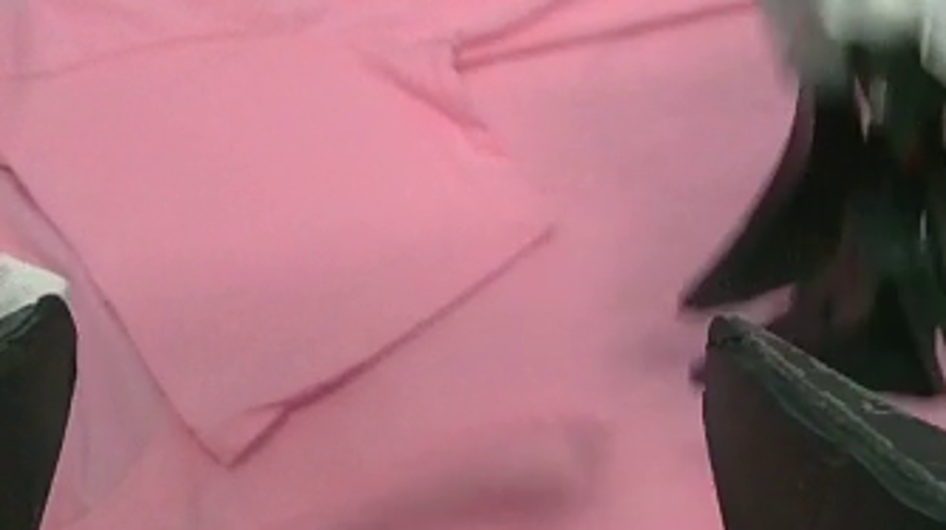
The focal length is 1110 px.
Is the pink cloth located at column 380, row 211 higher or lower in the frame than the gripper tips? higher
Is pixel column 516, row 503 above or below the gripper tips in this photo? below
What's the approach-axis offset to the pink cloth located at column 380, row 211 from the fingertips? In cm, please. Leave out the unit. 22.3
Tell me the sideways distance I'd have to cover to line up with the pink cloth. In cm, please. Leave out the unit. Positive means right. -1.8
